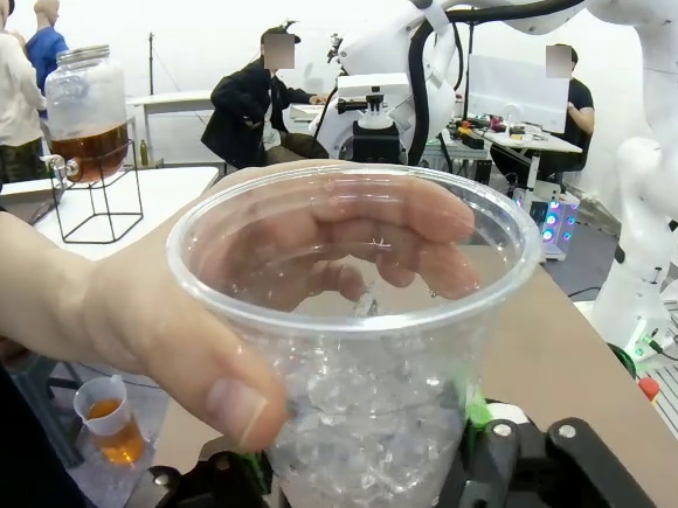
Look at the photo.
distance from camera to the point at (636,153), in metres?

Around 0.594 m.

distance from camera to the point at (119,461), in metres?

Around 1.196 m.

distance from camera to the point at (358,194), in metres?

Around 0.146 m.

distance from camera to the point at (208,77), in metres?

Around 3.665 m.

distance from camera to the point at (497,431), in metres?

Around 0.104 m.

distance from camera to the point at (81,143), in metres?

Around 0.631 m.

